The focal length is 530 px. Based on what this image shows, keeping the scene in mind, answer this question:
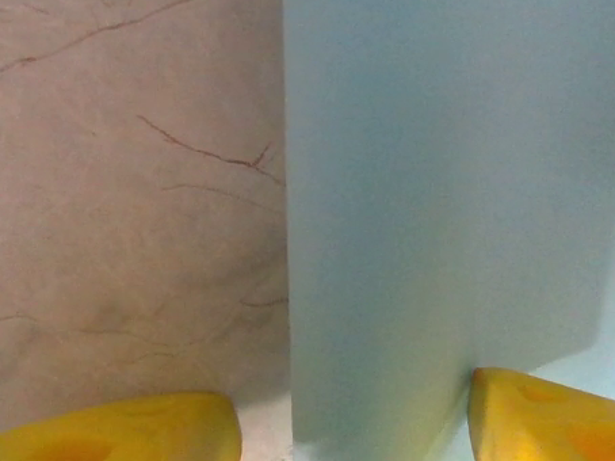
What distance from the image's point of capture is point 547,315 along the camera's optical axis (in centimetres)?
9.5

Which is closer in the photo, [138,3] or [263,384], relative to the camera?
[138,3]

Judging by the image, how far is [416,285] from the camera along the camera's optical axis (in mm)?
86

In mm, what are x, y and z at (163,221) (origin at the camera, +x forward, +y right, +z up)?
(76, -20, 1)

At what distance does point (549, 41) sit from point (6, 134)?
0.247 feet

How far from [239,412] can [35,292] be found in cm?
3.8

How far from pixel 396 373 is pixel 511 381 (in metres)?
0.019

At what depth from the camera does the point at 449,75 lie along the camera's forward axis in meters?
0.074

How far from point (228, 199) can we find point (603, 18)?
2.42 inches

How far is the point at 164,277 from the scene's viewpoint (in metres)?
0.080

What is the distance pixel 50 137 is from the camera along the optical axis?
69 millimetres

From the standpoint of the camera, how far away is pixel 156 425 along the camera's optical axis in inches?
2.94

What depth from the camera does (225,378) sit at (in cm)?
8.9

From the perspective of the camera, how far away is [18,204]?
7.2 centimetres

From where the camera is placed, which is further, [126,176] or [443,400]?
[443,400]

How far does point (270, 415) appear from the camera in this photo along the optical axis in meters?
0.093

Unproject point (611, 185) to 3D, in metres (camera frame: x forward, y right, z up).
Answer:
(0.086, 0.051, 0.008)

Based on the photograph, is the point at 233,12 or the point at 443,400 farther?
the point at 443,400

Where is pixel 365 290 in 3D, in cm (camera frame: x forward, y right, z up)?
(8.5, 0.9, -0.9)
